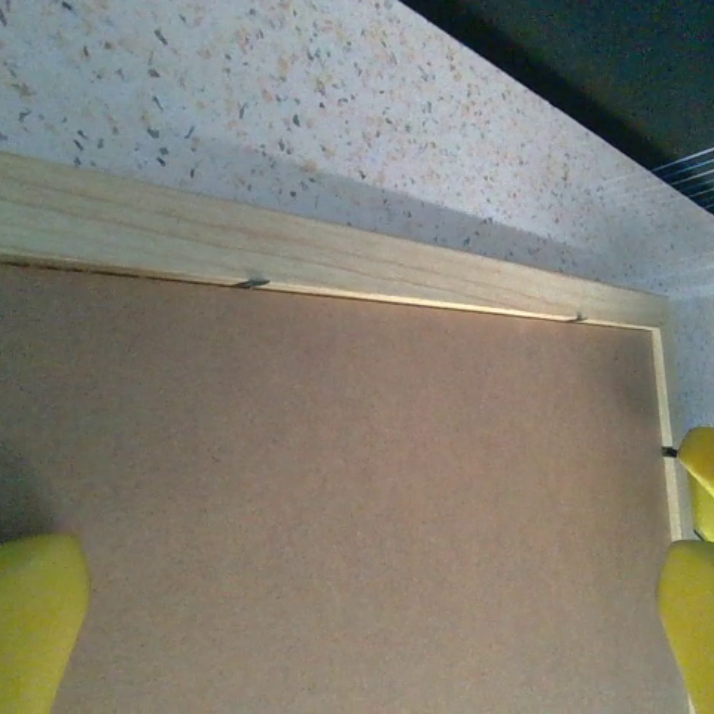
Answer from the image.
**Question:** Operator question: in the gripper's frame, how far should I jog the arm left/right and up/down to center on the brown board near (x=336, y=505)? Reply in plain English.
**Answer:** You'd move 0.8 centimeters to the left and 2.7 centimeters down.

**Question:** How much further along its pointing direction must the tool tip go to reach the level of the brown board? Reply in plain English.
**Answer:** About 4.5 centimeters, forward only.

